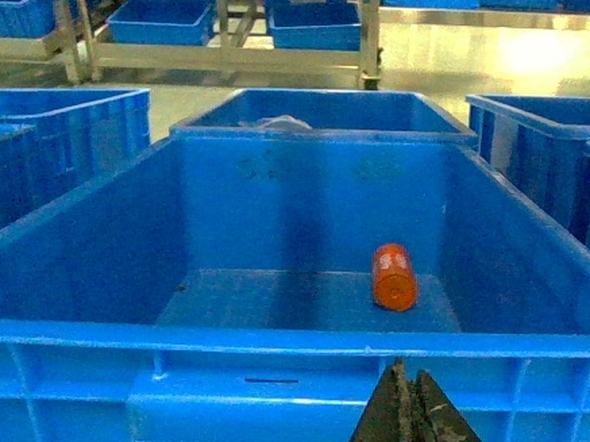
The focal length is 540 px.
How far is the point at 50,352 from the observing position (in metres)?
0.21

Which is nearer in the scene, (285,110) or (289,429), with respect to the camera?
(289,429)

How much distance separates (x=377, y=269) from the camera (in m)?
0.55

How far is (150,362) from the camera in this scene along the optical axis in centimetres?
20.5

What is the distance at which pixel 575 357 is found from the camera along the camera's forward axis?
0.632 ft

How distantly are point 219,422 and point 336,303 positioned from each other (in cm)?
37.6

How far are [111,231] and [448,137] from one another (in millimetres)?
365

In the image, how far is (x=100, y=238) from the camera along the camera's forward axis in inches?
15.81

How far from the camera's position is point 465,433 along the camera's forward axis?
0.259 feet

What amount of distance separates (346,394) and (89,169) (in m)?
0.71

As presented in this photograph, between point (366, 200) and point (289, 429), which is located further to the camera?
point (366, 200)

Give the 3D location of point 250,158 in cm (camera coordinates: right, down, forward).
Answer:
(-4.7, -6.6, 59.5)

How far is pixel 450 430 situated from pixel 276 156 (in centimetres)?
52.5

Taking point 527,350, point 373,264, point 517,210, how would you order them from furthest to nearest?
point 373,264, point 517,210, point 527,350

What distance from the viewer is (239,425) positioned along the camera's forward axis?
0.658 ft

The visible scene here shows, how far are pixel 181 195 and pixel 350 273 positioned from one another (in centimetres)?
20.8

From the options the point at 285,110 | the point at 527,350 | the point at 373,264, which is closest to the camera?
the point at 527,350

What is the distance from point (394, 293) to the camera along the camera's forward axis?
1.729ft

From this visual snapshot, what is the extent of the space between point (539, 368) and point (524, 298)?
0.506ft

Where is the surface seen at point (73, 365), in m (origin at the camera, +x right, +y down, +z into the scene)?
(-0.083, 0.055, 0.209)

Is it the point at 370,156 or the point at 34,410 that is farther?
the point at 370,156

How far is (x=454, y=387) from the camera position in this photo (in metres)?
0.20

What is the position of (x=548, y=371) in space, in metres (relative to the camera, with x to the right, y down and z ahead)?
(0.097, 0.057, 0.196)
